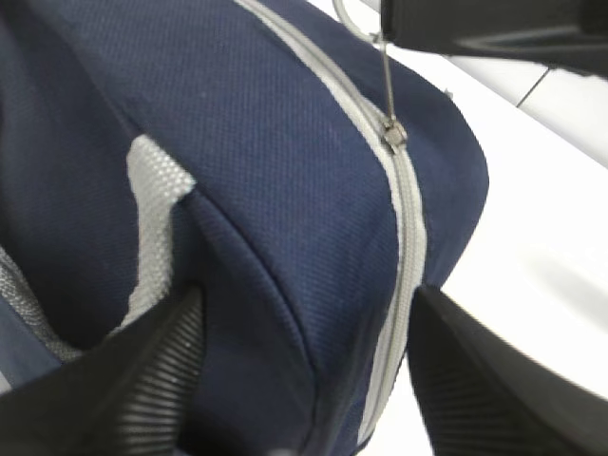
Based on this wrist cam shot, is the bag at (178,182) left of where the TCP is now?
yes
